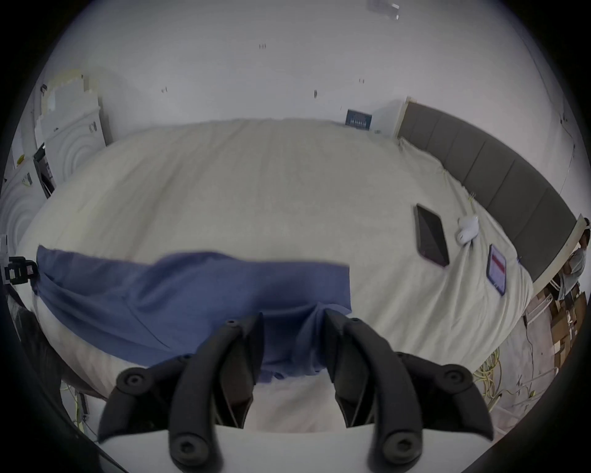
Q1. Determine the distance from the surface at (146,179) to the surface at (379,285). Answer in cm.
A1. ~53.6 centimeters

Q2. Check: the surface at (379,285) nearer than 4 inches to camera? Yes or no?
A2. no

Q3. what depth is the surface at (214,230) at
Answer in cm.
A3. ~24.2 centimeters

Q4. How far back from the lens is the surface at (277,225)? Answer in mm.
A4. ~264 millimeters

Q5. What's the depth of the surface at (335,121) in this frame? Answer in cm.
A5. ~95.3 centimeters

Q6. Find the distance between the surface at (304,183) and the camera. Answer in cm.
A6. ~35.1 centimeters

